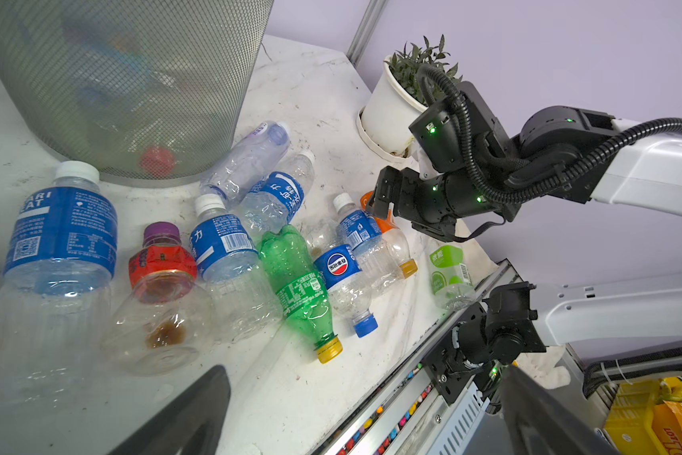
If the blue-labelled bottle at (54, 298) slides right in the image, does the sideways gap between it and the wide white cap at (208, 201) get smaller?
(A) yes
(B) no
(A)

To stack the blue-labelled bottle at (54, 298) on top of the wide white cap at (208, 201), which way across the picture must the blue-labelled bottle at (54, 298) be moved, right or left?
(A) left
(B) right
(B)

